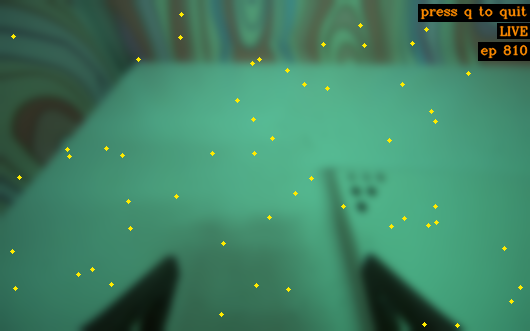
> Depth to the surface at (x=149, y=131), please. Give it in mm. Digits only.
245
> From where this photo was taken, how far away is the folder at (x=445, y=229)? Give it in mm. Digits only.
155
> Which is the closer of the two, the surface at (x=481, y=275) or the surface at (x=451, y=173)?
surface at (x=481, y=275)
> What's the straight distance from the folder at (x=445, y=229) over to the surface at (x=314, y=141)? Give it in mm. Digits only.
143
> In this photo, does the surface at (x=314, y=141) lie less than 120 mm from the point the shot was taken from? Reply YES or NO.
NO
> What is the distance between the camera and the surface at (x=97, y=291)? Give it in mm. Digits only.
138
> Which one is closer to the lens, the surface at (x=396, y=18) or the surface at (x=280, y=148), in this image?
surface at (x=280, y=148)
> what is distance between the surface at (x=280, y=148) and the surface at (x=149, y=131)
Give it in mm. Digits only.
174
